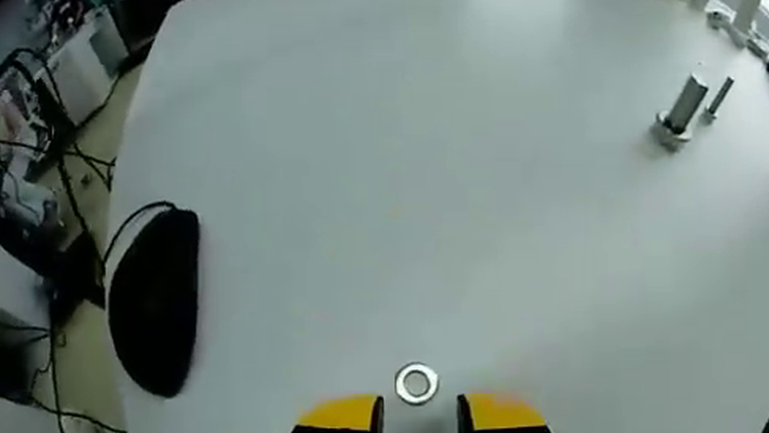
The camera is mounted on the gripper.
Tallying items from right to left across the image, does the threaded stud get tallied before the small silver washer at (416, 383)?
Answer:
yes
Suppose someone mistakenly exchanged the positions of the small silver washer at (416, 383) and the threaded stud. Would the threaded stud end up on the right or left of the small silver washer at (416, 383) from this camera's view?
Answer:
left
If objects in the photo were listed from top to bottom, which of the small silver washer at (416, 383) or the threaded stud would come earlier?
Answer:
the threaded stud
